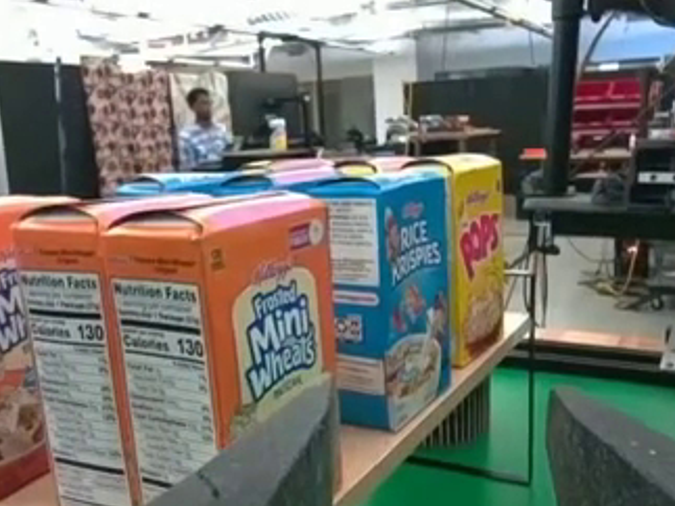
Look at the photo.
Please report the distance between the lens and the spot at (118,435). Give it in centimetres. approximately 23.7 centimetres
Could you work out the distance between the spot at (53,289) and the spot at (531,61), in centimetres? approximately 536.9 centimetres
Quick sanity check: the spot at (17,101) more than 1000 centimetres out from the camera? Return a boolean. false
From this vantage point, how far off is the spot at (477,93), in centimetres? approximately 524.3 centimetres
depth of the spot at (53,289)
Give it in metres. approximately 0.236 metres
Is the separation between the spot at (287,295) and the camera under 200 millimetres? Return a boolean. false
